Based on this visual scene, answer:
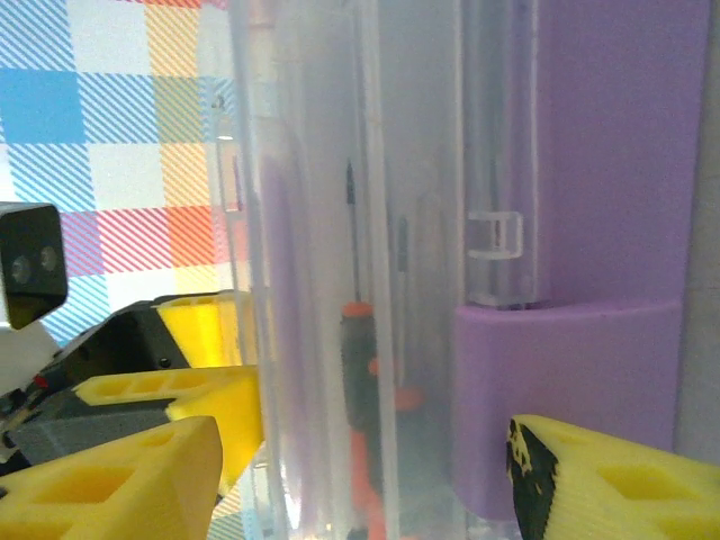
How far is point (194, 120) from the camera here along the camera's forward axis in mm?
615

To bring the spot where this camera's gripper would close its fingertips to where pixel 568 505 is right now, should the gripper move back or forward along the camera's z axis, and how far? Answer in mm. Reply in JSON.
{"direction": "back", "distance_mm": 27}

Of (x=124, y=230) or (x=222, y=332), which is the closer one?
(x=222, y=332)

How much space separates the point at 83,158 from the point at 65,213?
77 mm

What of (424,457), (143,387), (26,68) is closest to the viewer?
(424,457)

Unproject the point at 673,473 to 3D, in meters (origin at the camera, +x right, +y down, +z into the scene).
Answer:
(0.048, 0.030, 0.066)

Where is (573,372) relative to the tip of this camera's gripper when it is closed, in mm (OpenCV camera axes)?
(47, -12, 5)

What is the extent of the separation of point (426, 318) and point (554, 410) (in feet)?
0.113

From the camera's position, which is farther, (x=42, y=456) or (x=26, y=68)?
(x=26, y=68)

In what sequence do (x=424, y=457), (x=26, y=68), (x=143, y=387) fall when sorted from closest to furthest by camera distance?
(x=424, y=457), (x=143, y=387), (x=26, y=68)

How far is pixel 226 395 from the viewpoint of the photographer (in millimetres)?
136

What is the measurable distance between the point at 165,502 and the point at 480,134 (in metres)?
0.093

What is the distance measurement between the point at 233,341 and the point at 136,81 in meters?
0.511

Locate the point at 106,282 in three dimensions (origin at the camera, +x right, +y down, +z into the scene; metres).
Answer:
(-0.346, 0.016, 0.611)

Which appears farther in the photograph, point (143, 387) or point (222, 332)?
point (222, 332)

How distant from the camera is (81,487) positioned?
0.070 m

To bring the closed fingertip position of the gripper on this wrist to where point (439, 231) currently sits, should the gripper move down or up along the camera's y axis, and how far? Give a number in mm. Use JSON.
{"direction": "up", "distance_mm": 44}

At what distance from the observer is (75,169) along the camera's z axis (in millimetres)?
575

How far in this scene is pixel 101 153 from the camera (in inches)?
22.92

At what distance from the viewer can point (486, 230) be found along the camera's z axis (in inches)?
3.96

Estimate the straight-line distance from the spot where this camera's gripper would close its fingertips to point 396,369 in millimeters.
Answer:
20

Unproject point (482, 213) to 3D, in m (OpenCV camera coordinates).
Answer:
(0.029, -0.013, 0.101)

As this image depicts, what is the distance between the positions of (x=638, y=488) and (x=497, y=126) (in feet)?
0.243

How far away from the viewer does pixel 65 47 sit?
54.7 centimetres

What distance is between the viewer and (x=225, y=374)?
0.148 metres

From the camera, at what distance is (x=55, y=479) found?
66 millimetres
